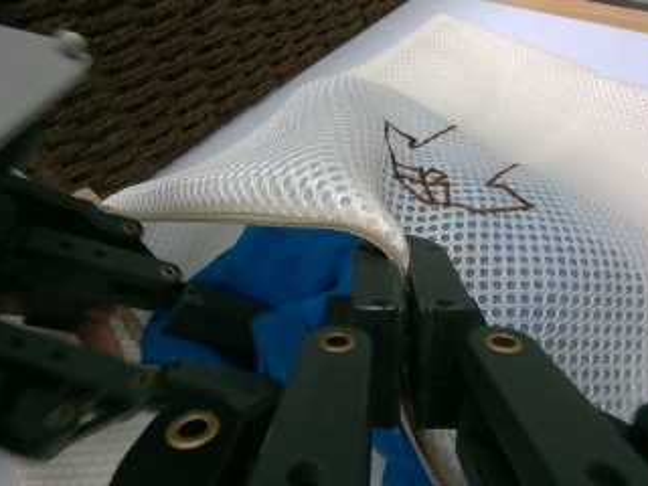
Query: Next: the point at (x=638, y=331) or the point at (x=175, y=102), which is closer to the camera? Reply in plain English.
Result: It's the point at (x=638, y=331).
Query: Next: the point at (x=318, y=154) or the point at (x=484, y=124), which is closer to the camera? Reply in plain English.
Result: It's the point at (x=318, y=154).
Query: Next: the point at (x=642, y=69) or the point at (x=638, y=393), which is closer to the camera? Reply in plain English.
Result: It's the point at (x=638, y=393).
Query: What distance separates the point at (x=608, y=387) from the camera? Reply in plain English.
Result: Maybe 13.1 centimetres.
Query: Roughly how far is the point at (x=642, y=69) from the point at (x=638, y=331) in the actual scene? Reply in plain English.
Result: They're about 23.4 centimetres apart.
